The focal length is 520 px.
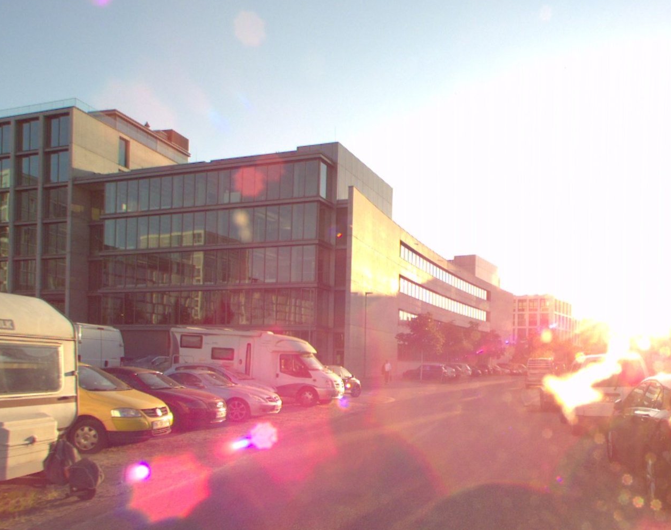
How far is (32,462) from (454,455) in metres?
5.81

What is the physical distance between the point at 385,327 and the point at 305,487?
42.1 meters

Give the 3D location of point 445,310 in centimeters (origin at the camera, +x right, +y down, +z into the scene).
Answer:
(1460, 560, 6647)

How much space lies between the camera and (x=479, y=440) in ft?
32.9

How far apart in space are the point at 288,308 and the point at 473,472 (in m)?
37.6

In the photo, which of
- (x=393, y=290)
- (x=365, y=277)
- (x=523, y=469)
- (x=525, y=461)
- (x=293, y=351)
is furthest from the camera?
(x=393, y=290)

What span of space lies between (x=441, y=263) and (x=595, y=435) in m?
56.1

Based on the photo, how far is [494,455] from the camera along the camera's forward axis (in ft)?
26.8

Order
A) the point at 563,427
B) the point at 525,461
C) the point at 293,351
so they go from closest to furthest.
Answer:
the point at 525,461, the point at 563,427, the point at 293,351

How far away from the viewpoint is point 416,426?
13.1m

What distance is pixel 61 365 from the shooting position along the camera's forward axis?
7392 mm

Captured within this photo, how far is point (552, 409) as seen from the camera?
640 inches

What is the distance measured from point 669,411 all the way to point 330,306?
40.3 metres

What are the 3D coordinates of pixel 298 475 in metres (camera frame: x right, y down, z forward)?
(-0.52, 2.95, 7.25)

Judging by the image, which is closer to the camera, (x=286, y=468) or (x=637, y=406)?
(x=637, y=406)

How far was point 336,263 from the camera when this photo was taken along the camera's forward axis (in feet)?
148

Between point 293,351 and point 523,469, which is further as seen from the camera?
point 293,351

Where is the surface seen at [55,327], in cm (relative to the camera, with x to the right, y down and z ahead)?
(-344, 85, 744)

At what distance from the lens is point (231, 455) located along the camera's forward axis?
357 inches

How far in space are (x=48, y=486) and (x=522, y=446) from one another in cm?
728

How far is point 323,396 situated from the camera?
18640 mm

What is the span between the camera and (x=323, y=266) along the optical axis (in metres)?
45.8

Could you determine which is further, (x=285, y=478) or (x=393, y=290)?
(x=393, y=290)
